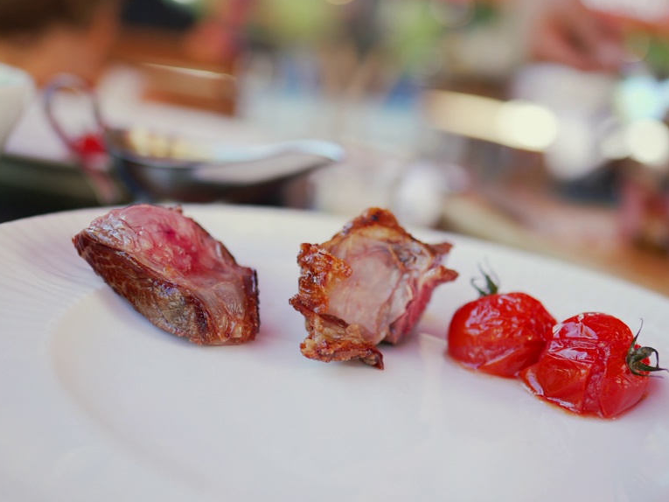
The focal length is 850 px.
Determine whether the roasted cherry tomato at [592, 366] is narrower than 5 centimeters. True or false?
True
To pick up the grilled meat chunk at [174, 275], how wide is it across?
Around 2.4 centimeters
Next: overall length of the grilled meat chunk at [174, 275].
Around 4.5 centimeters
